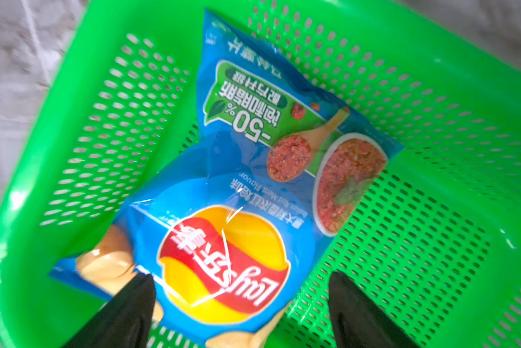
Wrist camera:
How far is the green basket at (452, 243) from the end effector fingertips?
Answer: 207mm
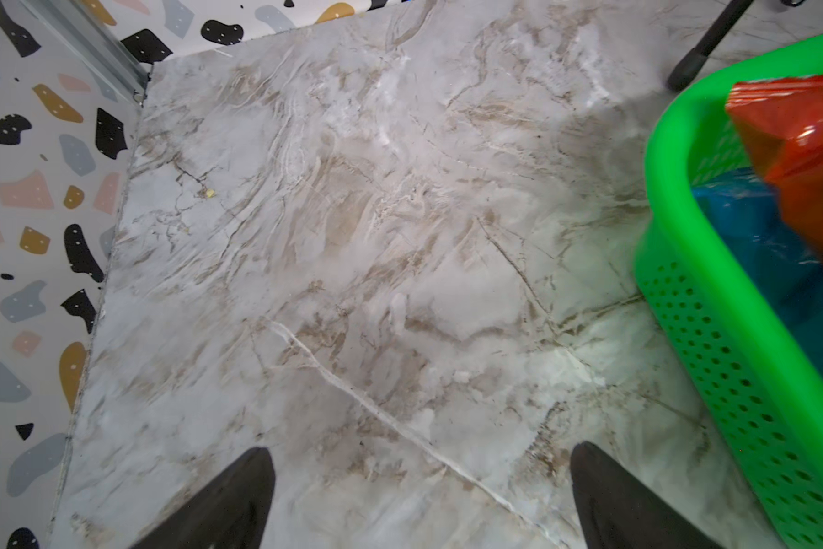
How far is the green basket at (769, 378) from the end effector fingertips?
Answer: 127mm
